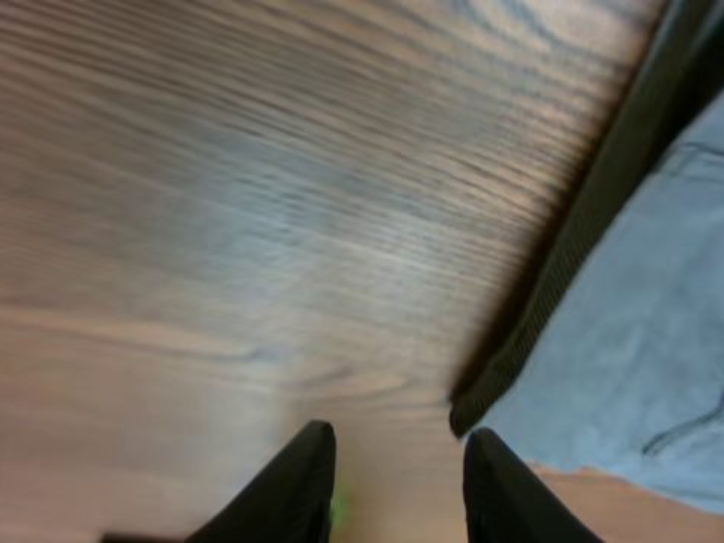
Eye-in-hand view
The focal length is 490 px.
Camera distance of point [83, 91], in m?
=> ~0.145 m
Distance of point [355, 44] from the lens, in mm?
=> ~134 mm
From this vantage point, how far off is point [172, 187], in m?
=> ~0.164 m
